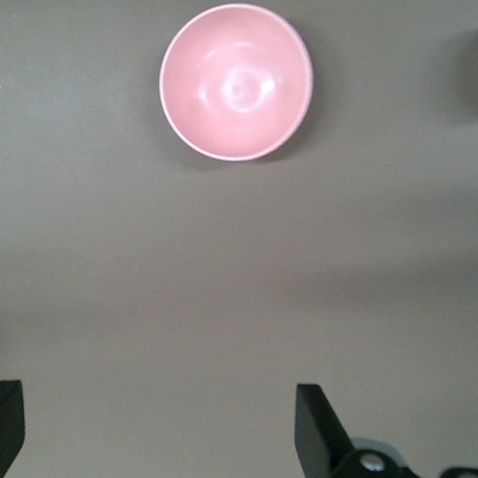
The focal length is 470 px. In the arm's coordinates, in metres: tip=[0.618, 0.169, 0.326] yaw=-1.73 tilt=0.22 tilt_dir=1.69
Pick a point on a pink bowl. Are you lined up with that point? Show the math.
Pink bowl: at (235, 73)
Where the gripper would land: (248, 225)
Gap right in the image ≈ -0.013 m
Gap up in the image ≈ 0.154 m
Image right, in the arm's axes = (cos(yaw), sin(yaw)) = (cos(-1.73), sin(-1.73)) = (-0.159, -0.987)
Image up, in the arm's axes = (-sin(yaw), cos(yaw)) = (0.987, -0.159)
Move = gap right × image right + gap up × image up = -0.013 × (-0.159, -0.987) + 0.154 × (0.987, -0.159) = (0.154, -0.012) m
Target = tip + move = (0.618, 0.169) + (0.154, -0.012) = (0.772, 0.157) m
Length of the move = √(0.154² + (-0.012)²) = 0.154 m
Lined up (within 0.02 m)? 0.154 ≥ 0.02, so no
